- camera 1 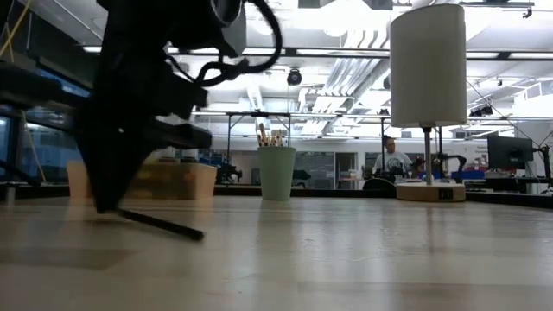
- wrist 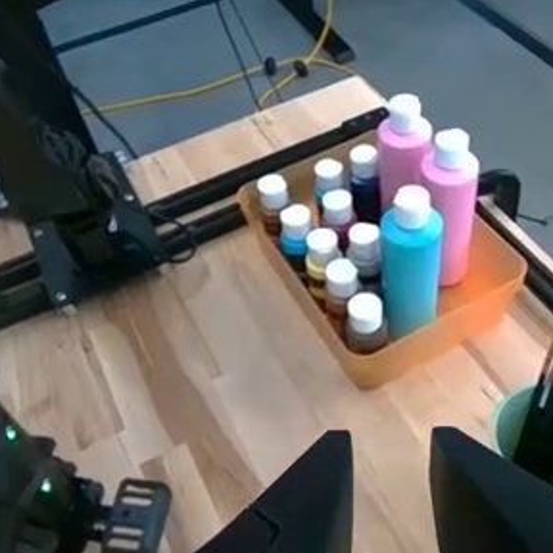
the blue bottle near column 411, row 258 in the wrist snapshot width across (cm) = 5
